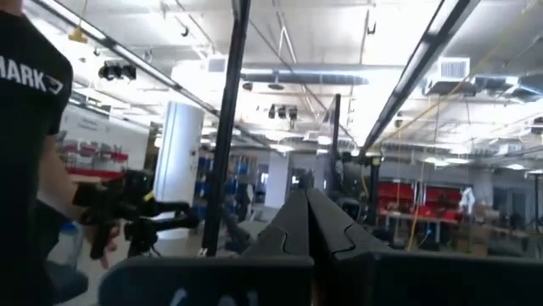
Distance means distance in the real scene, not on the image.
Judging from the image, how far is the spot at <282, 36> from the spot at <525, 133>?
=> 4.24 m
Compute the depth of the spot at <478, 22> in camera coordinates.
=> 2.62 m
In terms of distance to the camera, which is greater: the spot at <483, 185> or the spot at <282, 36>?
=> the spot at <483, 185>
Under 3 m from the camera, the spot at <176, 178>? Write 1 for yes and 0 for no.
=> 0
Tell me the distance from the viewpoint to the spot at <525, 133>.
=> 4.36 m
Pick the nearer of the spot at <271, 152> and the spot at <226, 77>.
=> the spot at <226, 77>
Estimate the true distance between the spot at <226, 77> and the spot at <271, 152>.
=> 4.08 m
